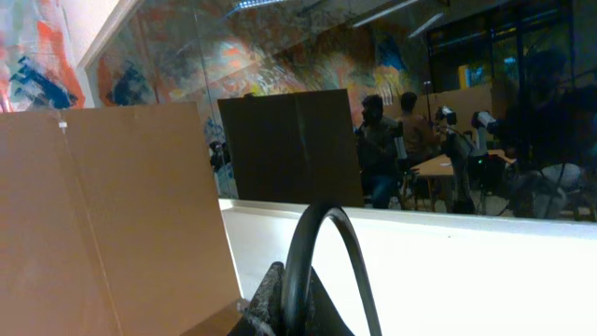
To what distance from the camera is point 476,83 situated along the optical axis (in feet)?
9.974

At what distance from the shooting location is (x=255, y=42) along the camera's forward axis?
258.8cm

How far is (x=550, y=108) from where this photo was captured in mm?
2669

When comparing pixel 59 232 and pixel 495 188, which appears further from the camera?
pixel 495 188

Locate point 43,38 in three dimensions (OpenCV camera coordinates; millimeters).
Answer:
(-1462, -745, 1738)

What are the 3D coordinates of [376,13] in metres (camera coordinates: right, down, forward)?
(0.893, -1.704, 3.335)

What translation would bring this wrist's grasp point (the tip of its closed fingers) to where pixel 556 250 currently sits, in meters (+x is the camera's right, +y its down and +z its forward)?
(0.406, 0.095, 0.372)

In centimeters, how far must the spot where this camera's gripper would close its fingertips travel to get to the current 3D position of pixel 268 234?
89.7

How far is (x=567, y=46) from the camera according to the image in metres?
2.552

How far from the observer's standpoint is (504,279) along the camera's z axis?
0.523 metres

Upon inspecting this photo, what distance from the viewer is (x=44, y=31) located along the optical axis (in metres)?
1.741

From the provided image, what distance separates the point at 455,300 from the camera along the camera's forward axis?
1.938ft

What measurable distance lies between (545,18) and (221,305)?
11.139ft

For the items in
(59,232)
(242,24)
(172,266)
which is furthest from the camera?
(242,24)

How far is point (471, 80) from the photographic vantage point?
3060 millimetres

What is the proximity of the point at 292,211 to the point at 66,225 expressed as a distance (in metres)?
0.585

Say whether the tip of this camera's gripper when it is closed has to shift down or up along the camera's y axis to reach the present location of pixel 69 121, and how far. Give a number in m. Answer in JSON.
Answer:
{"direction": "up", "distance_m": 0.150}

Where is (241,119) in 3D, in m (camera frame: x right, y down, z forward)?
(-0.192, -0.167, 1.069)

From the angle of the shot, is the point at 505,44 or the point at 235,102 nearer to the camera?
the point at 235,102

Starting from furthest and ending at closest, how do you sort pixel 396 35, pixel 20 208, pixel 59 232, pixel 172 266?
pixel 396 35
pixel 172 266
pixel 59 232
pixel 20 208

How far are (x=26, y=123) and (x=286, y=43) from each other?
2396 millimetres

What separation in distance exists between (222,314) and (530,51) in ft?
10.803

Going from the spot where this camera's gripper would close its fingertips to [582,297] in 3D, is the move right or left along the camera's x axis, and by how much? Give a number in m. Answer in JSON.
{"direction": "right", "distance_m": 0.433}

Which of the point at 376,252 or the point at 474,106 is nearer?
the point at 376,252

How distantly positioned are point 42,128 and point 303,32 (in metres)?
2.581

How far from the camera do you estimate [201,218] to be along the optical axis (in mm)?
1040

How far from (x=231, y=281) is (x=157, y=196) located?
44.9 centimetres
